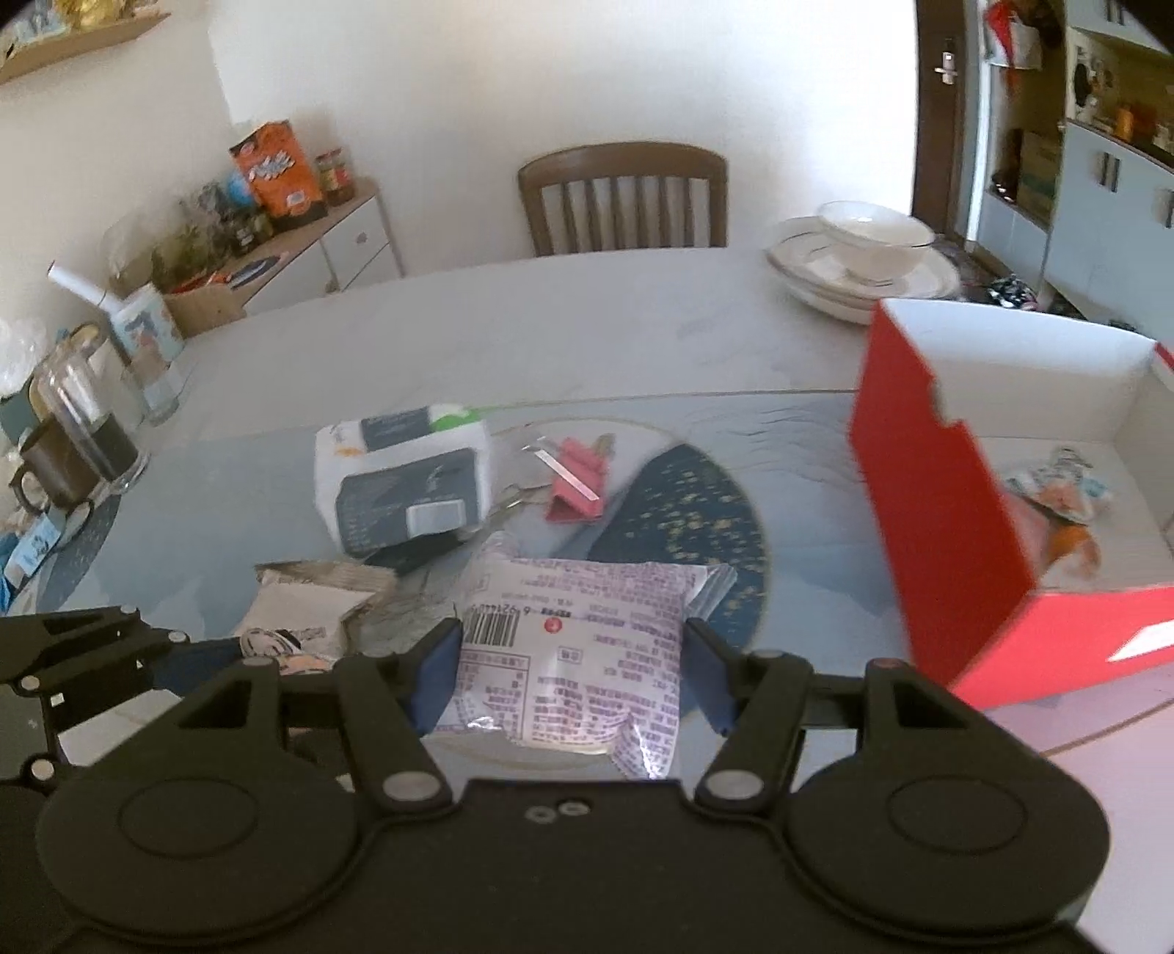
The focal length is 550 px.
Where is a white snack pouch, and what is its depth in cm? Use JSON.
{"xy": [572, 647], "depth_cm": 13.1}
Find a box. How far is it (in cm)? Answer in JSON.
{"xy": [968, 392], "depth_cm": 29.7}
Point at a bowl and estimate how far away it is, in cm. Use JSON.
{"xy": [882, 243], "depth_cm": 37.5}
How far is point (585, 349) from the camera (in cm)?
46.5
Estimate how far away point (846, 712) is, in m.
0.078
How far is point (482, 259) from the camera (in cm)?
125.7
